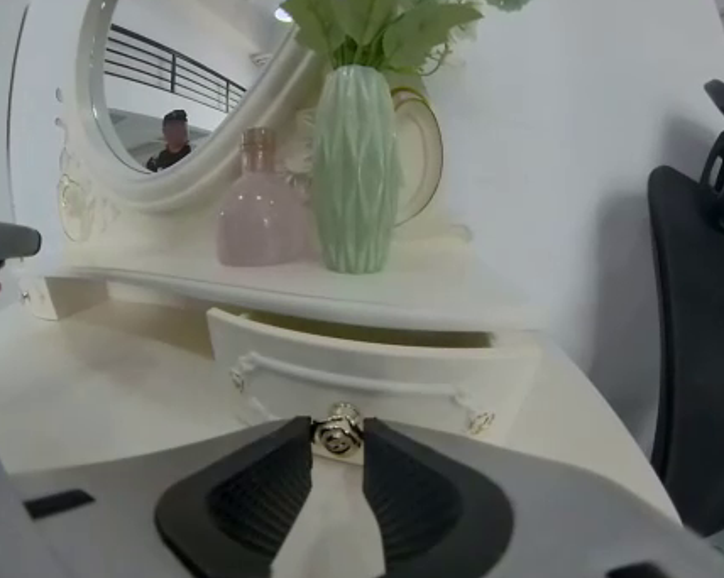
1. Depth reading at point column 247, row 141? Roughly is fine.
Approximately 7 inches.
2. Need depth of point column 274, row 174 from the camera. Roughly is fine.
Estimated at 7 inches.
3. Looking at this photo, what's the depth of point column 281, row 377? Roughly is fine.
It's 5 inches away.
4. From the camera's viewpoint, is point column 188, row 230 closer in than point column 112, row 381? (Y/N)
N
5. Estimate how far from the lens point column 555, row 289 is. Roughly is fine.
Roughly 10 inches.
